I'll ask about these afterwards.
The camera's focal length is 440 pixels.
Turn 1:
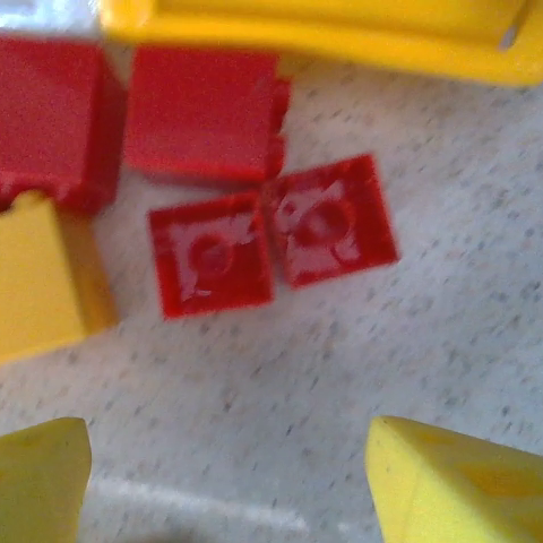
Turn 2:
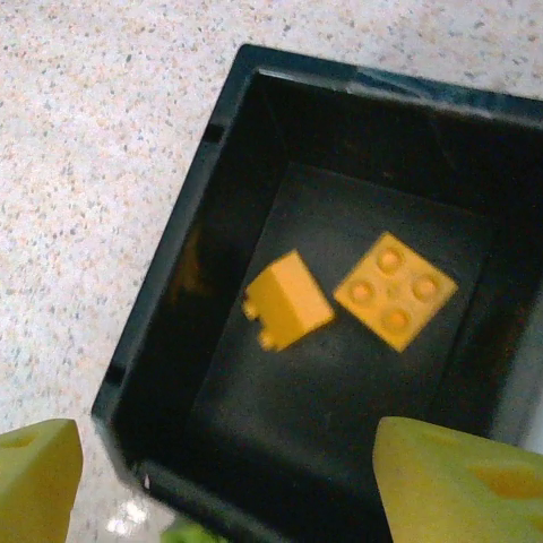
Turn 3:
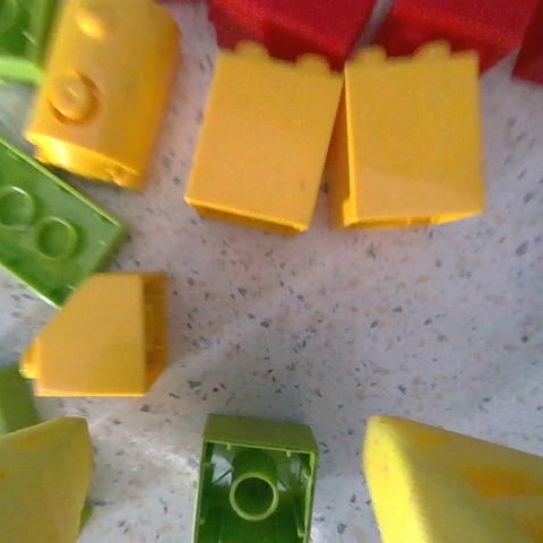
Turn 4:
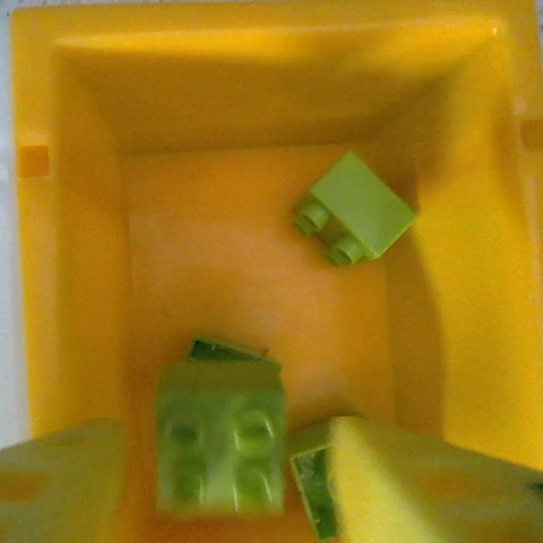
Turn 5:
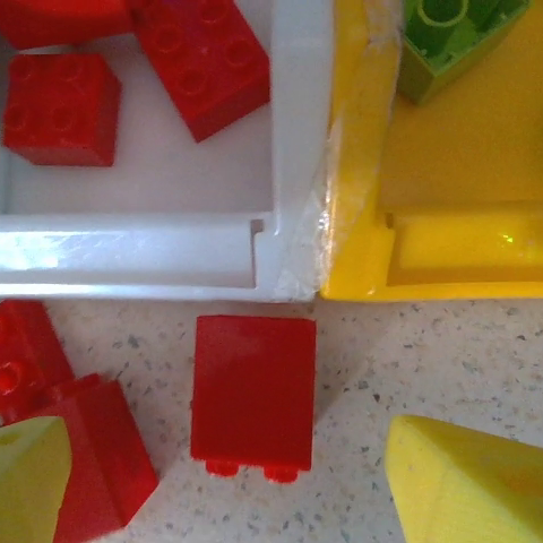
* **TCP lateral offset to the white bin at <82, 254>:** 3.8cm left
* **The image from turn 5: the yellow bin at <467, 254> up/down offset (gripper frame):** 3.2cm up
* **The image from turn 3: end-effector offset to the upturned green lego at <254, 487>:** 0.9cm right / 4.1cm down / 2.1cm forward
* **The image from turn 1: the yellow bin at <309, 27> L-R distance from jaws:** 2.1cm right
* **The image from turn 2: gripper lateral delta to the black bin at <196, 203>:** 1.0cm left
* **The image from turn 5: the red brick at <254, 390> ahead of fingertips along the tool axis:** 2.2cm
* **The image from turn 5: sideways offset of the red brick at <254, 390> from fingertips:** 0.8cm right
